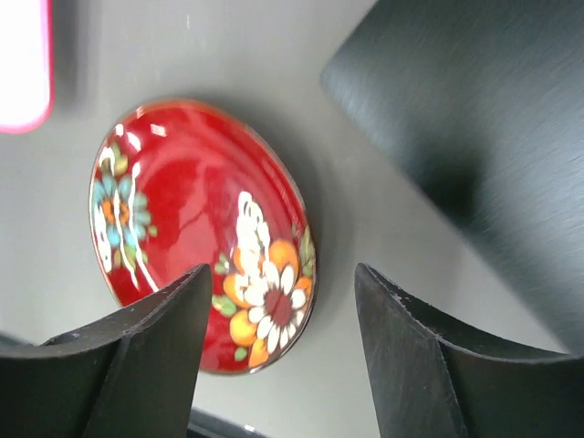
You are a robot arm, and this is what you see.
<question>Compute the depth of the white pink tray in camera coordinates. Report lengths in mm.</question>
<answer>About 211 mm.</answer>
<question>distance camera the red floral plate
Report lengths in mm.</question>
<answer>About 206 mm from the camera.</answer>
